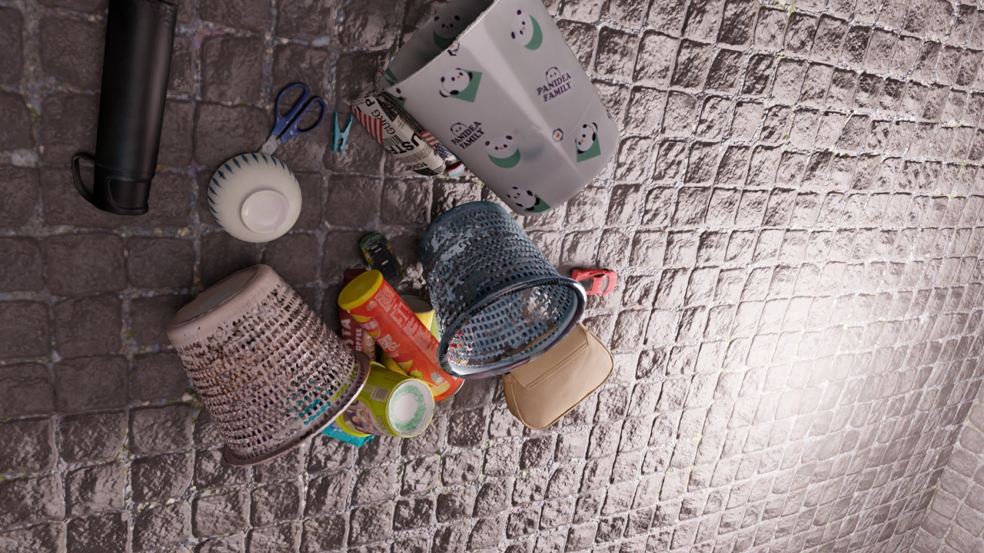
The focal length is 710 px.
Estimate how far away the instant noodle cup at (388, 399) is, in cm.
99.5
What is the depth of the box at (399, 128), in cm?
97.8
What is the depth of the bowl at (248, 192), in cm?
90.3
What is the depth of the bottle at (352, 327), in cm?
104.9
